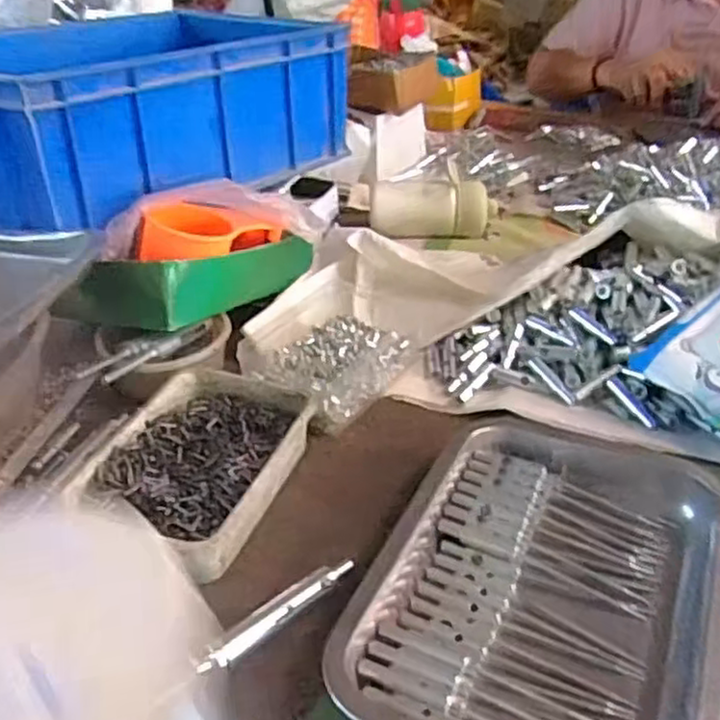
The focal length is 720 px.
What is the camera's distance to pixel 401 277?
726 millimetres

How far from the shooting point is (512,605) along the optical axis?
42.8cm

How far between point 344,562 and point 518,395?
22.2 cm

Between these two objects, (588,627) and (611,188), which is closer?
(588,627)

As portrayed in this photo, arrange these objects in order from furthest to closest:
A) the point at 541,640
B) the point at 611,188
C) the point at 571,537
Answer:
the point at 611,188 → the point at 571,537 → the point at 541,640

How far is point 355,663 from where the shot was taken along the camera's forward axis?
1.255 ft

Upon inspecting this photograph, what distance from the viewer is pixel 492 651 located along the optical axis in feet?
1.32

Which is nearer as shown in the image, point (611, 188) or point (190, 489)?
point (190, 489)

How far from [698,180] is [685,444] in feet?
1.73

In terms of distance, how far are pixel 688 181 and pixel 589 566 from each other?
666 mm

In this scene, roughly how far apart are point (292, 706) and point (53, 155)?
1.428ft

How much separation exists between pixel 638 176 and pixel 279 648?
0.78 m

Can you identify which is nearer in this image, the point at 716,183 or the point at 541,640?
the point at 541,640

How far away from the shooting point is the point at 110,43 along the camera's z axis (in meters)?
0.83

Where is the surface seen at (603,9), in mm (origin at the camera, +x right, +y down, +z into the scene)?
(475, -686, 1401)

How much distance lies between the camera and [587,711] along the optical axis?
14.77 inches

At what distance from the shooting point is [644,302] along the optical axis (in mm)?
632

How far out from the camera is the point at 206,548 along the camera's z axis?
0.43m

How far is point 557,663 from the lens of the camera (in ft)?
1.31

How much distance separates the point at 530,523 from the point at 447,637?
0.344ft

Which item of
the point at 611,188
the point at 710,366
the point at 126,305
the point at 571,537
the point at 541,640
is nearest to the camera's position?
the point at 541,640

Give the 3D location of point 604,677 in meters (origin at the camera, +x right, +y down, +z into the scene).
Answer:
(0.134, 0.173, 0.392)

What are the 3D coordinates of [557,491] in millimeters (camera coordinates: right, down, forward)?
(139, 92, 503)
